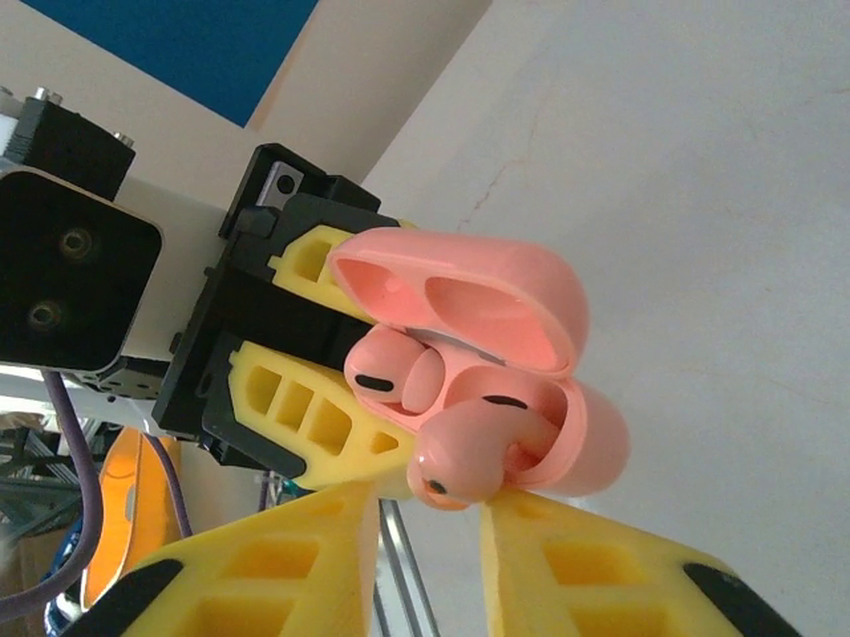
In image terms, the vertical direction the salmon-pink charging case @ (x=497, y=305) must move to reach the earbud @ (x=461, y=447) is down.
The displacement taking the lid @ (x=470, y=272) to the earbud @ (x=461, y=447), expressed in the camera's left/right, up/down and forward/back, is 0.0 in to the left, 1.0 in down and 0.1 in forward.
